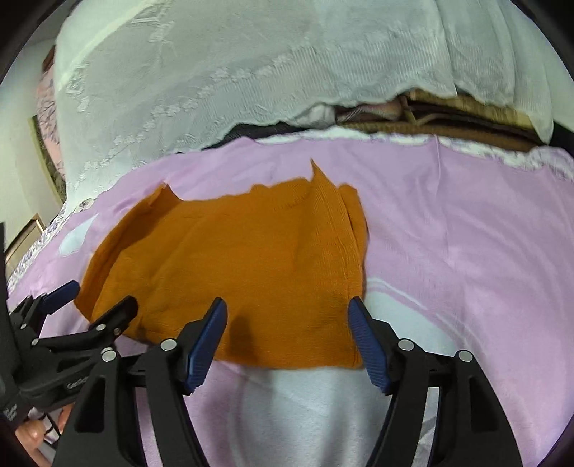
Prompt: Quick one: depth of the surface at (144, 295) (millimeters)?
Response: 155 millimeters.

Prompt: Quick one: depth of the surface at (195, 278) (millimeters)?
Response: 155 millimeters.

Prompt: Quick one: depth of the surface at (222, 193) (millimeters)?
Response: 306 millimeters.

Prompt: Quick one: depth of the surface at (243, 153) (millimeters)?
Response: 386 millimeters.

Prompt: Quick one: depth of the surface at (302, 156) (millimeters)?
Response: 312 millimeters.

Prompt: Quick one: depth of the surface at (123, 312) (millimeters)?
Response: 122 millimeters.

